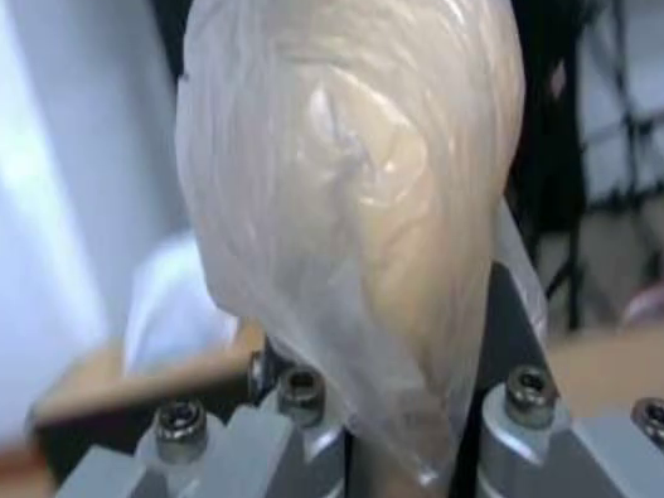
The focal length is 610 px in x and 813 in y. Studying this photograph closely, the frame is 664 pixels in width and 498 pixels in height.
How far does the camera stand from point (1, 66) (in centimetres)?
53.5

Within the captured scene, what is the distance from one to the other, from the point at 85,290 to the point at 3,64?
170 mm

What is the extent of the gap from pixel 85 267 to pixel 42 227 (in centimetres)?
5.4

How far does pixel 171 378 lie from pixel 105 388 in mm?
58

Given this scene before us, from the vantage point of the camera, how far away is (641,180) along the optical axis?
7.714 ft

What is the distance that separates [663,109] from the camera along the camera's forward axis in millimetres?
2325

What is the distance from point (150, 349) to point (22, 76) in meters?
0.22

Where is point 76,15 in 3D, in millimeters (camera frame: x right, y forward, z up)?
(-254, 597, 174)

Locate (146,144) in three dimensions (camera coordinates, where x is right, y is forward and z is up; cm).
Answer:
(-21.1, 69.0, 8.9)

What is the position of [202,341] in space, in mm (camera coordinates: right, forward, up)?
(-107, 506, -57)

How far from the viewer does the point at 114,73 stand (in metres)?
0.64

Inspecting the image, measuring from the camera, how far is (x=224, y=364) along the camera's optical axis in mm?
463

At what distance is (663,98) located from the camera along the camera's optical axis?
2317 millimetres

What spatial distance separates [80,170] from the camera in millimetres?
587

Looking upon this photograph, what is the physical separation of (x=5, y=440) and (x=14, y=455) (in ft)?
0.09

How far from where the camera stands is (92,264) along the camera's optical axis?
0.59 meters

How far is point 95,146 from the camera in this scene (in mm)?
609
